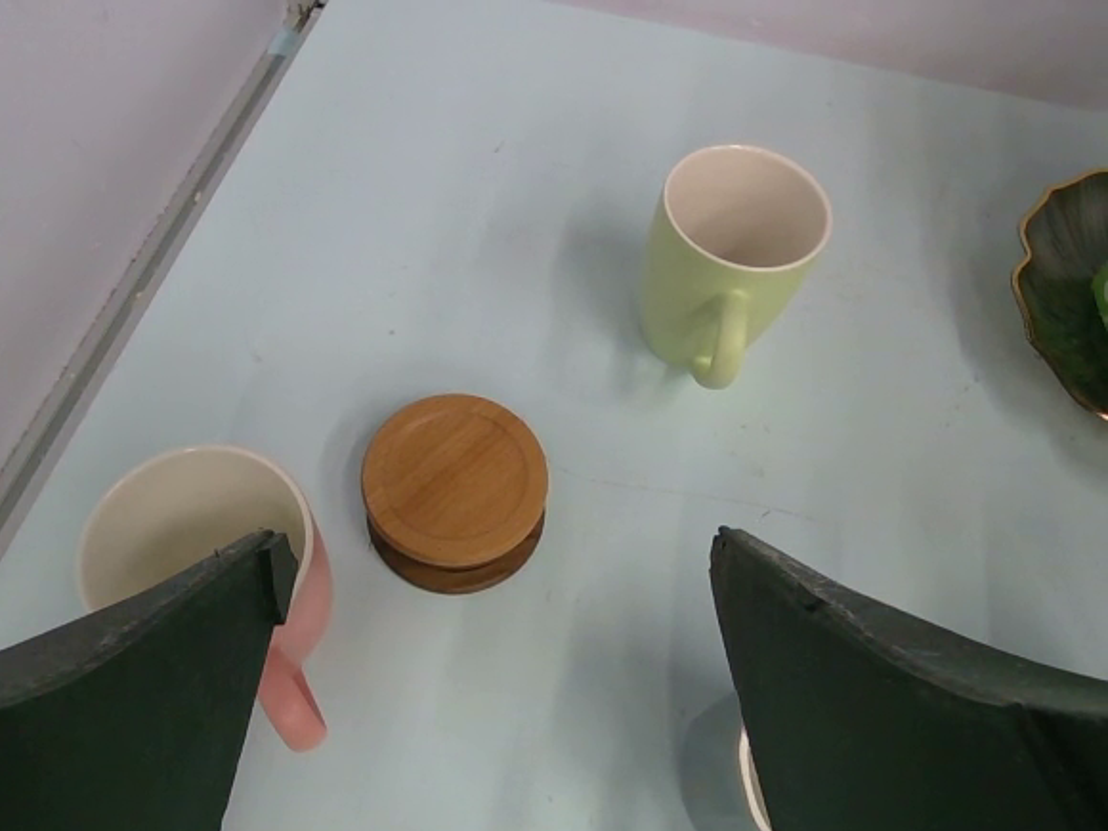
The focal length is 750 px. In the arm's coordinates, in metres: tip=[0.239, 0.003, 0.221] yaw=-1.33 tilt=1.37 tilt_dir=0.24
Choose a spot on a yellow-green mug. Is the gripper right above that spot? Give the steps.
Yellow-green mug: at (742, 249)
Spot straight below the gripper: (483, 726)
Error right in the image: about 0.138 m
Error up in the image: about 0.239 m
Image right, in the arm's axes = (cos(yaw), sin(yaw)) = (cos(-1.33), sin(-1.33)) = (0.238, -0.971)
Image up, in the arm's axes = (-sin(yaw), cos(yaw)) = (0.971, 0.238)
Move = error right * image right + error up * image up = 0.138 * (0.238, -0.971) + 0.239 * (0.971, 0.238) = (0.265, -0.077) m
Target = tip + move = (0.239, 0.003) + (0.265, -0.077) = (0.504, -0.074) m
Distance to move = sqrt(0.265^2 + (-0.077)^2) = 0.276 m
Lined up (within 0.02 m)? 0.276 >= 0.02, so no
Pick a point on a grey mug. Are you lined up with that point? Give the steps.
Grey mug: at (726, 784)
Spot straight below the gripper: (483, 726)
Error right in the image: about 0.082 m
Error up in the image: about -0.031 m
Image right, in the arm's axes = (cos(yaw), sin(yaw)) = (cos(-1.33), sin(-1.33)) = (0.238, -0.971)
Image up, in the arm's axes = (-sin(yaw), cos(yaw)) = (0.971, 0.238)
Move = error right * image right + error up * image up = 0.082 * (0.238, -0.971) + (-0.031) * (0.971, 0.238) = (-0.011, -0.087) m
Target = tip + move = (0.239, 0.003) + (-0.011, -0.087) = (0.228, -0.084) m
Distance to move = sqrt((-0.011)^2 + (-0.087)^2) = 0.088 m
Lined up (within 0.02 m)? 0.088 >= 0.02, so no
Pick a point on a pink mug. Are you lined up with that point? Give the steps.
Pink mug: at (191, 535)
Spot straight below the gripper: (483, 726)
Error right in the image: about -0.123 m
Error up in the image: about 0.066 m
Image right, in the arm's axes = (cos(yaw), sin(yaw)) = (cos(-1.33), sin(-1.33)) = (0.238, -0.971)
Image up, in the arm's axes = (-sin(yaw), cos(yaw)) = (0.971, 0.238)
Move = error right * image right + error up * image up = -0.123 * (0.238, -0.971) + 0.066 * (0.971, 0.238) = (0.035, 0.135) m
Target = tip + move = (0.239, 0.003) + (0.035, 0.135) = (0.274, 0.138) m
Distance to move = sqrt(0.035^2 + 0.135^2) = 0.139 m
Lined up (within 0.02 m)? 0.139 >= 0.02, so no
